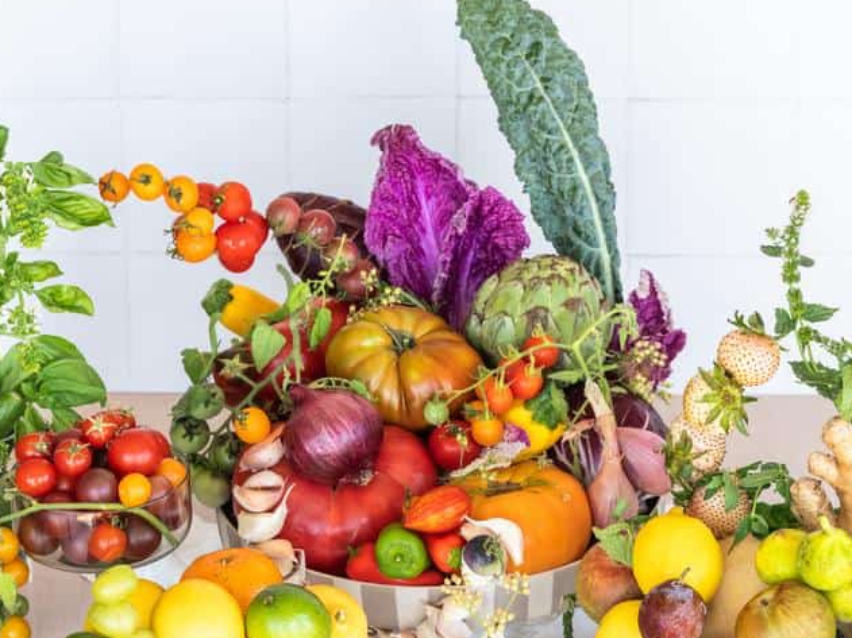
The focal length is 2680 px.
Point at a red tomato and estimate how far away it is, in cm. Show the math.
Location: (355, 501)
Edge pixels: (292, 542), (428, 452)
Size in the image = sqrt((428 - 292)^2 + (542 - 452)^2) = 163 px
Real size ≈ 13.0 cm
Distance from the camera = focal length * real size / size in the image = 2680 * 13.0 / 163 = 213.7 cm
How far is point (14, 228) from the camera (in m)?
2.093
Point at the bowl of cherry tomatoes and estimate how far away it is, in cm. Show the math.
Location: (100, 494)
Edge pixels: (16, 491), (191, 497)
Size in the image = sqrt((191 - 16)^2 + (497 - 491)^2) = 175 px
Real size ≈ 13.6 cm
Distance from the camera = focal length * real size / size in the image = 2680 * 13.6 / 175 = 208.3 cm
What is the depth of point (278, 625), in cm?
188.4
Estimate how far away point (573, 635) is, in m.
2.181
